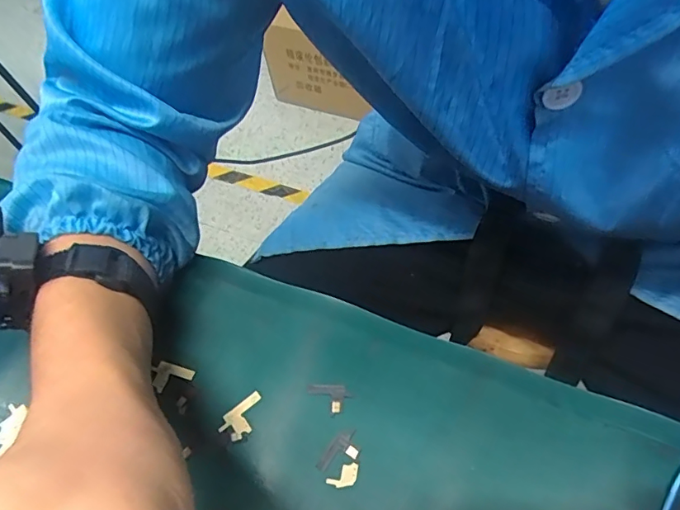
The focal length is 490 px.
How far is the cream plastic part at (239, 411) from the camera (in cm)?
26.2
